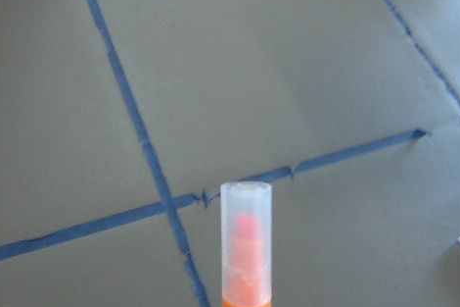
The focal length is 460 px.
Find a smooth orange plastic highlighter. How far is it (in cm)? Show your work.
Pixel: (246, 200)
Opposite edges: (222, 273), (270, 273)
Apparent size = 270 − 222 = 48 px
Actual size ≈ 1.4 cm
Distance from the camera = focal length × actual size ÷ apparent size = 460 × 1.4 ÷ 48 = 13.4 cm
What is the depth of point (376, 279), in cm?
39.6
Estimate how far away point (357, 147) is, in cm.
47.4
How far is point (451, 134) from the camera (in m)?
0.529
